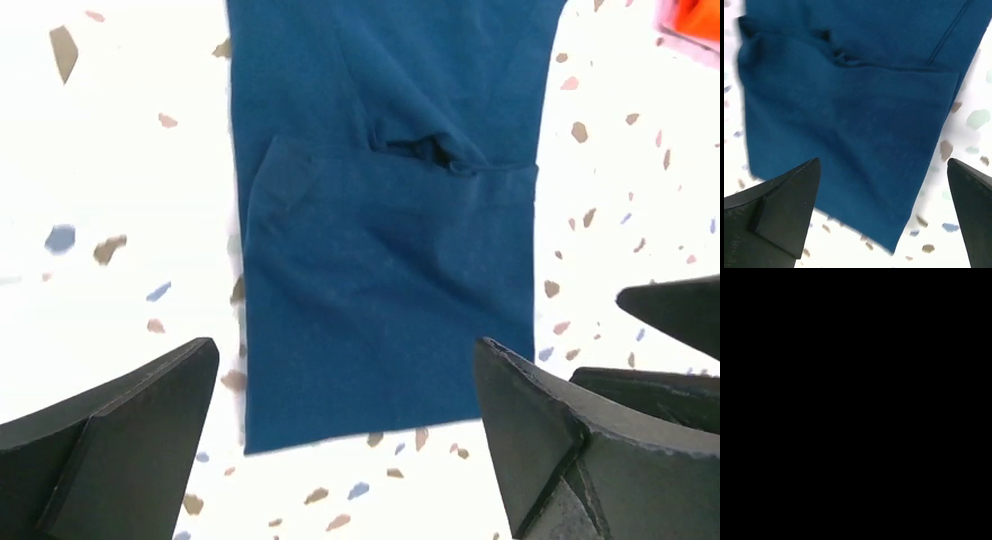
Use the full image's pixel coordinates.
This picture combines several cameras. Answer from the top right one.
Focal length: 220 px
Question: left shift needed to align gripper with the cloth at pixel (x=870, y=62)? Answer yes or no.
Answer: Yes

Question: Would moving the gripper 130 millimeters in its pointing direction leave it still before the cloth at pixel (x=870, y=62)? Answer yes or no.
Answer: No

